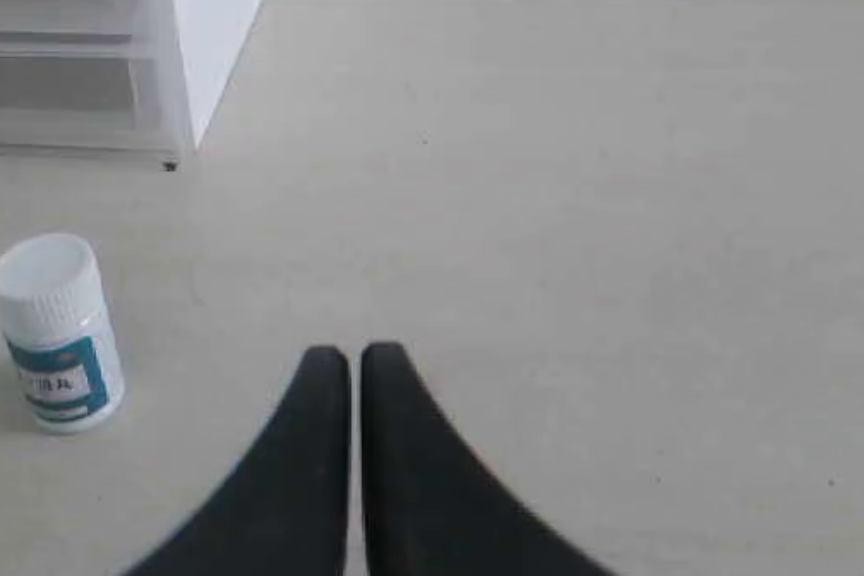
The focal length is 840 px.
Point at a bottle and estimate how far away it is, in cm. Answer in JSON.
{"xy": [47, 282], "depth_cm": 30.1}
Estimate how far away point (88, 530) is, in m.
0.300
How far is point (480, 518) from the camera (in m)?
0.074
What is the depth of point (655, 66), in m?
0.580
